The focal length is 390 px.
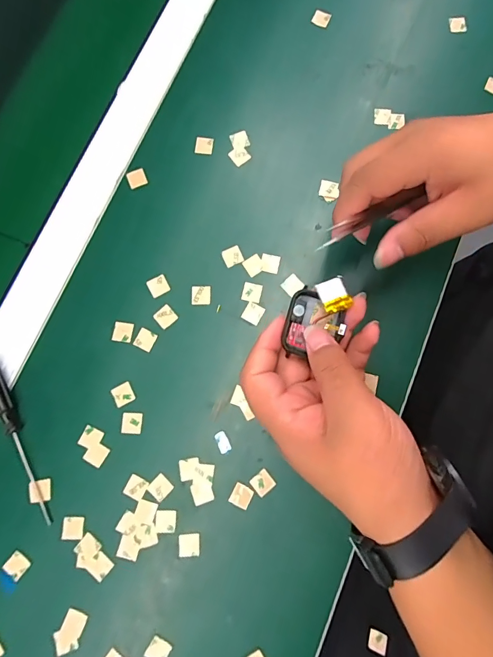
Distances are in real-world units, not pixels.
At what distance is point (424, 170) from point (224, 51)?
252 mm

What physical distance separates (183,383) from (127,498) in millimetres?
94

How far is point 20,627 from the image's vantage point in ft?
1.126

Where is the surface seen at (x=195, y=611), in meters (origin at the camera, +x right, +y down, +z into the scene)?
(-0.034, 0.205, 0.327)

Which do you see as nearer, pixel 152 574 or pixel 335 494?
pixel 335 494

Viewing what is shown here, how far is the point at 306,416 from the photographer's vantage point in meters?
0.231

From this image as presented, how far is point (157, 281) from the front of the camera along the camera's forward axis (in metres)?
0.337

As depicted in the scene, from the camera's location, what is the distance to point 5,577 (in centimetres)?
34.4

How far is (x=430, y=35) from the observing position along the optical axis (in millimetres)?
312

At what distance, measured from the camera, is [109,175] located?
0.353 m

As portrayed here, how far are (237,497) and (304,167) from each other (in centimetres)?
27.8

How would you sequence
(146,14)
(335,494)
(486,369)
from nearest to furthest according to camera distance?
(335,494)
(486,369)
(146,14)

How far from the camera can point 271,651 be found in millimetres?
321

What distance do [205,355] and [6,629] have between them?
241 millimetres

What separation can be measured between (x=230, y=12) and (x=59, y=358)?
0.354 m

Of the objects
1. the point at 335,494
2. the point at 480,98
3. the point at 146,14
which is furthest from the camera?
the point at 146,14

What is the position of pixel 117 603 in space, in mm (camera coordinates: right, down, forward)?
(-91, 199, 334)

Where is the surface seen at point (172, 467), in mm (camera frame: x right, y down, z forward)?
(-55, 105, 332)

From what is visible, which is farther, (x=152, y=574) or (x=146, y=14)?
(x=146, y=14)

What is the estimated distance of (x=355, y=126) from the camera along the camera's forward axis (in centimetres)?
32.1

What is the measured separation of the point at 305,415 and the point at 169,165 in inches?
9.72

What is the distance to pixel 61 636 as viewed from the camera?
1.104 ft
